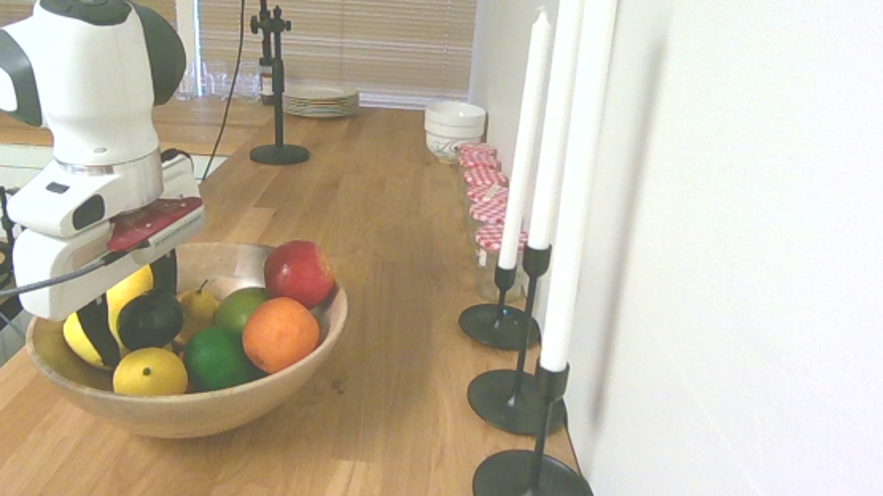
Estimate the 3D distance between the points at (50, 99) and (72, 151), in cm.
4.5
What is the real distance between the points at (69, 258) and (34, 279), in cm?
3.1
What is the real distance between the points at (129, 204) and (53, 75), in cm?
12.2
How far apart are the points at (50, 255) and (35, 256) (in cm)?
1.3
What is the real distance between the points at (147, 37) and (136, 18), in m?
0.090
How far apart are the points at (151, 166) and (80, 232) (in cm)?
8.1
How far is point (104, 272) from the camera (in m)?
0.560
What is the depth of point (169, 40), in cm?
61.9
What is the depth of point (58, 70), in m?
0.486
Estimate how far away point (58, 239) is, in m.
0.500
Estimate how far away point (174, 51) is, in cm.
62.1
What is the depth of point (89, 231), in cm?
52.3
